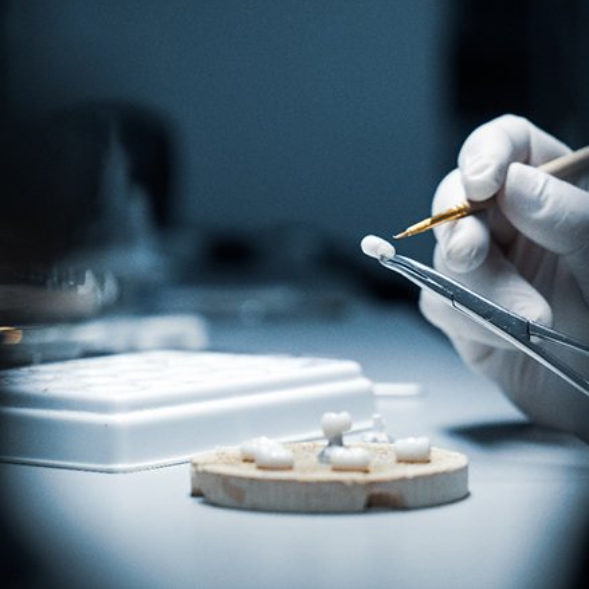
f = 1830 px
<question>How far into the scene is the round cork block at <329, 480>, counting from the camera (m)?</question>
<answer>0.500 m</answer>
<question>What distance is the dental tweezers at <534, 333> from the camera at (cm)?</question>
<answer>57.3 cm</answer>
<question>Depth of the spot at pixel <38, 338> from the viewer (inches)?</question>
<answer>29.5 in</answer>
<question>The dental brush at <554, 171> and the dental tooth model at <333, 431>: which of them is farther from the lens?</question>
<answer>the dental brush</answer>
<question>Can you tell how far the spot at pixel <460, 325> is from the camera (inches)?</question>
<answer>26.3 in</answer>
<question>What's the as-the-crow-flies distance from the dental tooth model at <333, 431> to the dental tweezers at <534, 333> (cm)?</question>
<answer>7.9 cm</answer>
